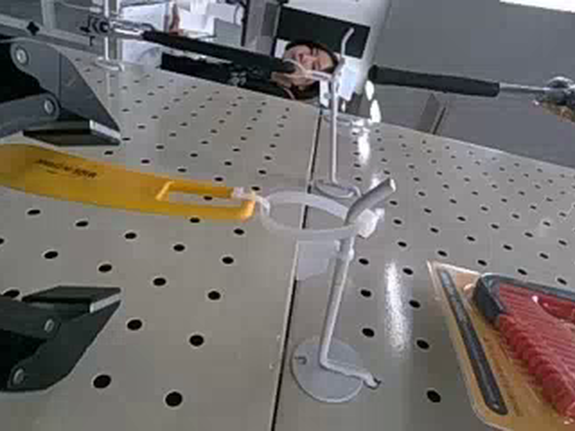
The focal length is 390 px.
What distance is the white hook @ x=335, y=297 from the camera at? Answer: 16.1cm
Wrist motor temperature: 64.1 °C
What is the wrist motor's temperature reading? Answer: 64.1 °C
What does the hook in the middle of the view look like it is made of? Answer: Metal, possibly painted
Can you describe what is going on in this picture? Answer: A dark gripper is open on the left, in front of a light-coloured board covered in rows of holes. Hooks stick out from the board, and a flat yellow item with a white loop is near one of them. A packaged red and black item is on the right, and a person's face can be seen in the background.
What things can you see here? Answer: A perforated board, hooks, a yellow item with a white loop, a red and black item in packaging, dark gripper jaws and a person.
